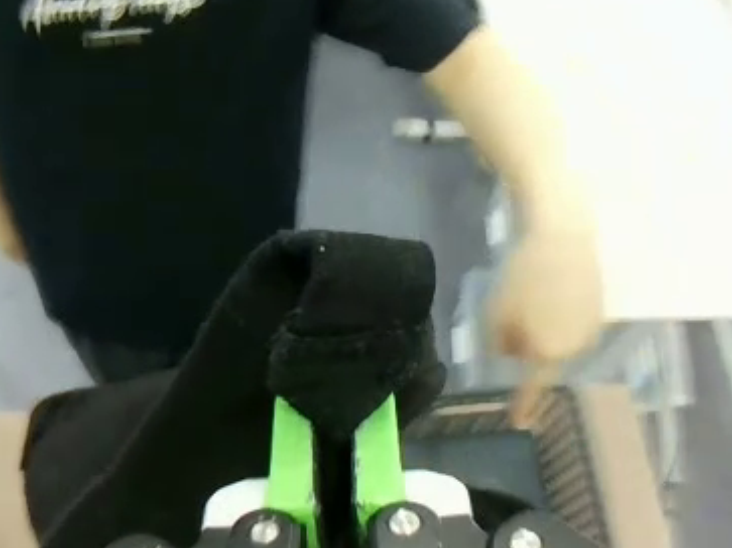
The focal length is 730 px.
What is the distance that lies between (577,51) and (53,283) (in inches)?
38.99

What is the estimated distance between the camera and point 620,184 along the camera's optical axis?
3.668ft

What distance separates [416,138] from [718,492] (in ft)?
4.599

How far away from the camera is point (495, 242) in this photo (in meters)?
2.055

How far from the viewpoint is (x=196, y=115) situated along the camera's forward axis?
2.063ft

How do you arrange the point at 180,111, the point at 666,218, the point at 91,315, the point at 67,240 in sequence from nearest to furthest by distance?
the point at 180,111, the point at 67,240, the point at 91,315, the point at 666,218

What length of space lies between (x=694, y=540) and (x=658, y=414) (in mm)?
372

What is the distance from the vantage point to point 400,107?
2.353 metres

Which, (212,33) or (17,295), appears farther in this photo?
(17,295)

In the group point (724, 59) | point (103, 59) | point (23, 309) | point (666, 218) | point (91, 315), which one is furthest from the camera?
point (23, 309)

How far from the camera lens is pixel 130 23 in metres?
0.538

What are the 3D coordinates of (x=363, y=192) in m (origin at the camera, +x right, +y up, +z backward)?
(-0.006, 0.240, -2.152)

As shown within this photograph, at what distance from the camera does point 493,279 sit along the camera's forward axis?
1.858 m

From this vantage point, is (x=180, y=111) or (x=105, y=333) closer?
(x=180, y=111)

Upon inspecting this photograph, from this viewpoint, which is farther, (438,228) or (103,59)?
(438,228)

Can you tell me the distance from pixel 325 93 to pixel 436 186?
491 mm

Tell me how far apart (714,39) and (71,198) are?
4.373 ft

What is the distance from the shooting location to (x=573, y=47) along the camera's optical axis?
1283 millimetres

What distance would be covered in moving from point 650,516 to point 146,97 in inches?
28.89

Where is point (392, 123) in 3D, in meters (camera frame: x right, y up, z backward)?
(0.083, 0.479, -2.313)

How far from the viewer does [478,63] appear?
61.7 cm

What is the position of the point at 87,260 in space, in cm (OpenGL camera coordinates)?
(-29.7, 1.2, -74.6)

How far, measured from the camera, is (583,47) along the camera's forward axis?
4.229 feet
